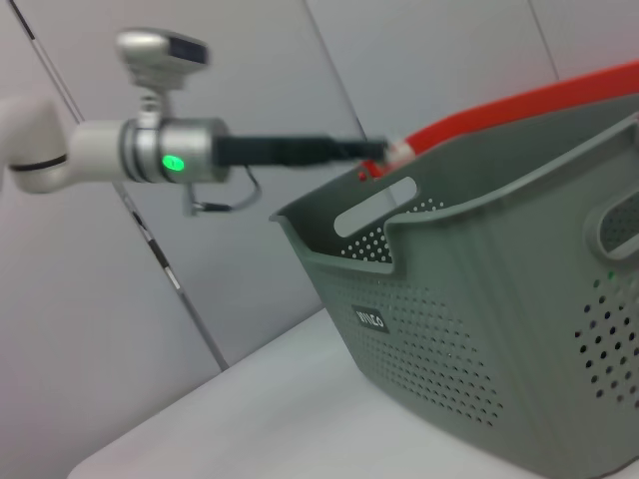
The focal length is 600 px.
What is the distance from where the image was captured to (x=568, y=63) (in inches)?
22.17

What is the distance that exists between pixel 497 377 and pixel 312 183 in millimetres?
584

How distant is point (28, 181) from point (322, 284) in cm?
26.1

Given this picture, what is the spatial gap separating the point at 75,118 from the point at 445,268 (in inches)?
24.46

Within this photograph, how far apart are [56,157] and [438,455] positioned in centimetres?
38.6

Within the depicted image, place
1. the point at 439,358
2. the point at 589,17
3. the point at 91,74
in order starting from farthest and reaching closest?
the point at 91,74 → the point at 589,17 → the point at 439,358

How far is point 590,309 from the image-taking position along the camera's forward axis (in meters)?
0.336

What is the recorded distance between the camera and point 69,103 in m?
0.788

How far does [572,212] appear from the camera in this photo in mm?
321

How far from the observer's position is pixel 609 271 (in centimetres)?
33.4

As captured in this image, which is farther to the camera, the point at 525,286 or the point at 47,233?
the point at 47,233

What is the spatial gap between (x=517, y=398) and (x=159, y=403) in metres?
0.629

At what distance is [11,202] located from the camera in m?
0.779

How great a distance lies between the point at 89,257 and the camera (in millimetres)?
817

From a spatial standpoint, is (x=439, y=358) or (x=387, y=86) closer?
(x=439, y=358)

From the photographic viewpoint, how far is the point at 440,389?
0.440m

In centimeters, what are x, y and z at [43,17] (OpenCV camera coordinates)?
(-35.4, -28.0, 76.4)

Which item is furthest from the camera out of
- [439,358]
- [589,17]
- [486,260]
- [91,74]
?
[91,74]

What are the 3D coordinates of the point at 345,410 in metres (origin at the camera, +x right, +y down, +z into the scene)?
(0.020, 0.168, 0.600)

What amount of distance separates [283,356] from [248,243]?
0.576 feet

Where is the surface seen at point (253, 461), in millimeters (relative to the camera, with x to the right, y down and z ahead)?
(-71, 217, 598)

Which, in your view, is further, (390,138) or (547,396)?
(390,138)

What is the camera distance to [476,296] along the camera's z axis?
1.113 ft
